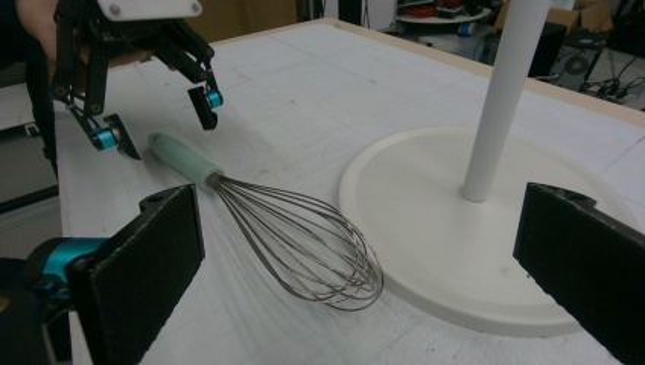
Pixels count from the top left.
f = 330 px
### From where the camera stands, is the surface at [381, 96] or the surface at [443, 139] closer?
the surface at [443, 139]

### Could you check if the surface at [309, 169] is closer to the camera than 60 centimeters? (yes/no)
yes

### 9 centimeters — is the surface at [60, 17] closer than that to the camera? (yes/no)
no

